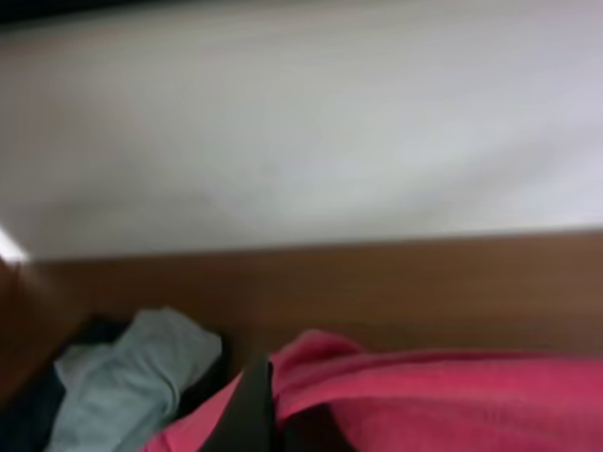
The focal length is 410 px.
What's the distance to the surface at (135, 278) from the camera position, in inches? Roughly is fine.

27 inches

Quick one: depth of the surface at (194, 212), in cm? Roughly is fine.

66 centimeters

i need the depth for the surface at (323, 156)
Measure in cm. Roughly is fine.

57 centimeters

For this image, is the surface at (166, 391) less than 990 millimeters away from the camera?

yes

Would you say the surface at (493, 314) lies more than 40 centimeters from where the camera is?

yes

